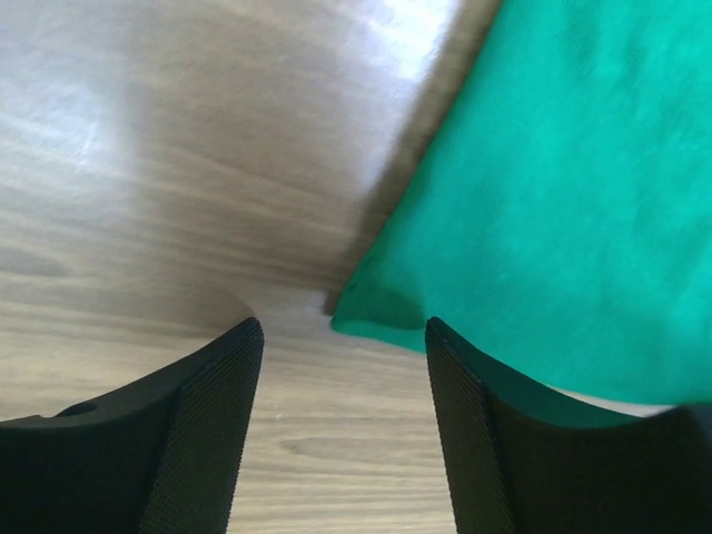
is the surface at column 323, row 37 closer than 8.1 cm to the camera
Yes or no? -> no
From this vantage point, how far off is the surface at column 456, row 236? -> Somewhere near 15 cm.
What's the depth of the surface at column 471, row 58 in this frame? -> It's about 12 cm away.
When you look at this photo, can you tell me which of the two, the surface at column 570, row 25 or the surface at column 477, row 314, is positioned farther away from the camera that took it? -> The surface at column 477, row 314 is the more distant one.
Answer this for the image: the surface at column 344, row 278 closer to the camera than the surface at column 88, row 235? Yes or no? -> no
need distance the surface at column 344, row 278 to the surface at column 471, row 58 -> Looks like 8 cm.
